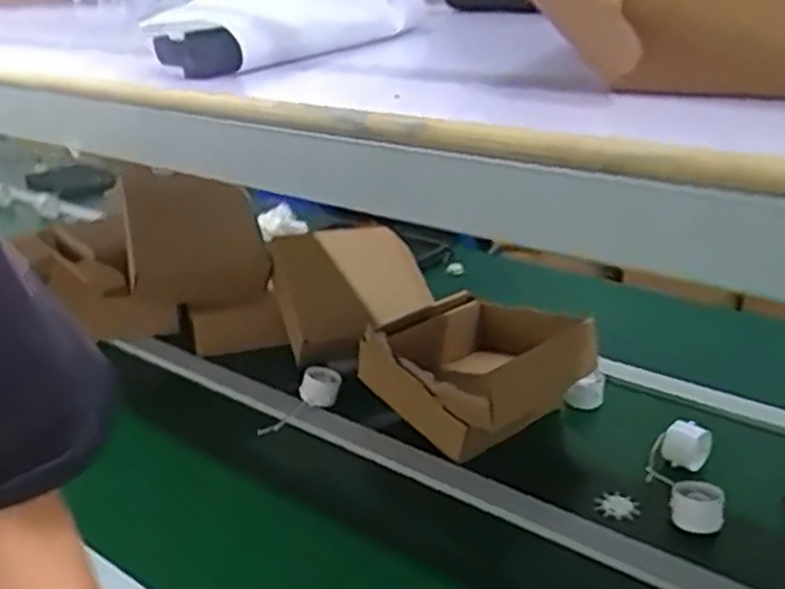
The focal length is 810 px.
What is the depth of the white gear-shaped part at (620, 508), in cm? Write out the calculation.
Edge pixels: (594, 507), (639, 505)
Physical span ≈ 4.9 cm
Apparent span = sqrt((639 - 594)^2 + (507 - 505)^2) = 45 px
Distance = focal length * physical span / apparent span = 810 * 4.9 / 45 = 88.2 cm
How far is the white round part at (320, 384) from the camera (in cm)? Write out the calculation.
Edge pixels: (298, 387), (340, 387)
Physical span ≈ 5.7 cm
Apparent span = 340 - 298 = 42 px
Distance = focal length * physical span / apparent span = 810 * 5.7 / 42 = 109.9 cm
